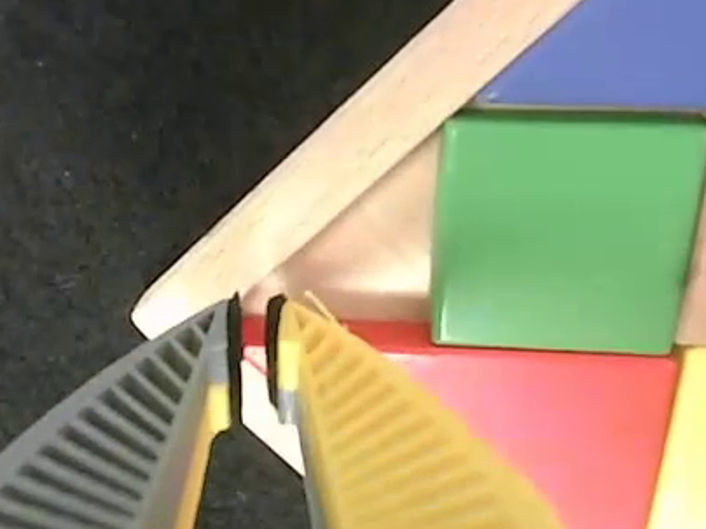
is the glossy green square over 0.081 m wide
Format: JSON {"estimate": false}
